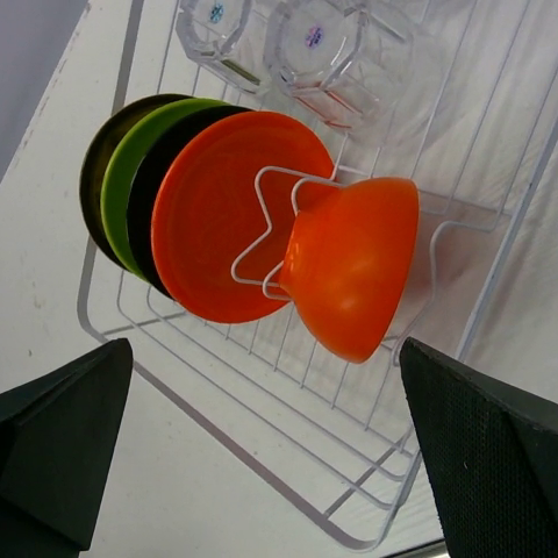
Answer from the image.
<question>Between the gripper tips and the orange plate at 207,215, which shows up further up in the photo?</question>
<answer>the orange plate at 207,215</answer>
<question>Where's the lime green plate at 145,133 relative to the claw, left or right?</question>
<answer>left</answer>
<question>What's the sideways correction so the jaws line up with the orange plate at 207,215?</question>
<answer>left by 1.5 in</answer>
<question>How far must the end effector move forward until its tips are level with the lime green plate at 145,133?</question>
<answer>7.5 in</answer>
